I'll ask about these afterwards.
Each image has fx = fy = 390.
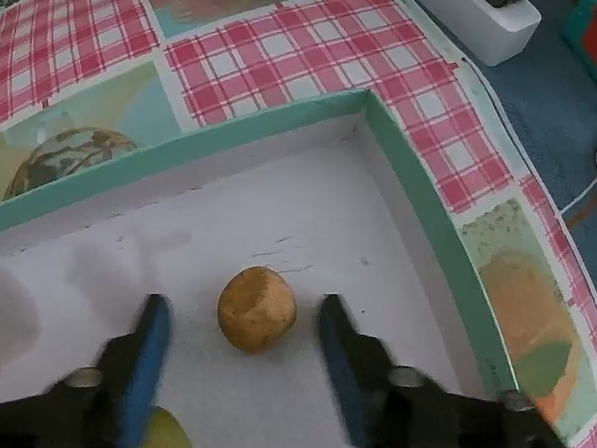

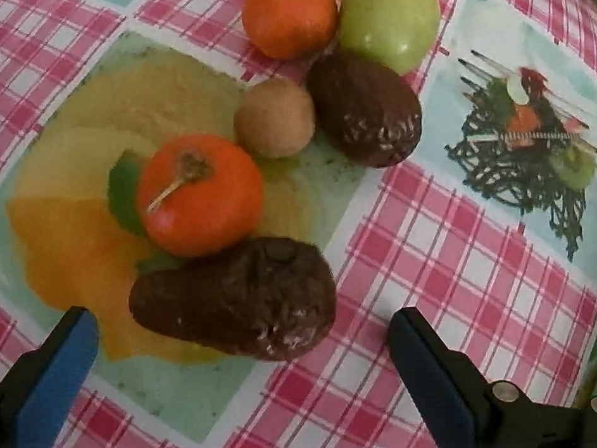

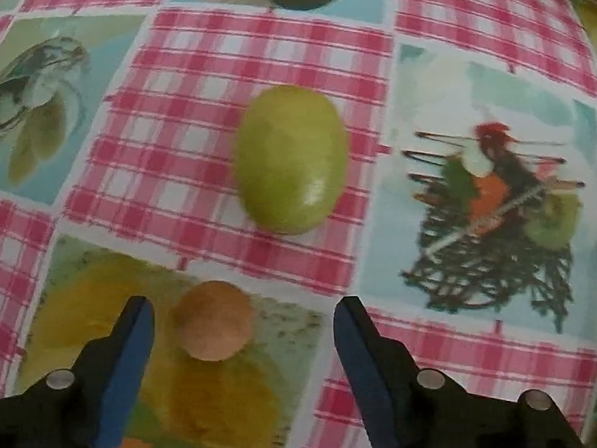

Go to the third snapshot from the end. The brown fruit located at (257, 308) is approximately 1 in in width.
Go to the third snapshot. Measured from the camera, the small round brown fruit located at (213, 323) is 4 in away.
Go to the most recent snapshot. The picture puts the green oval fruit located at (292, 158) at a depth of 5 in.
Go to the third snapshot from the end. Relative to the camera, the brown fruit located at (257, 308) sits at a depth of 4 in.
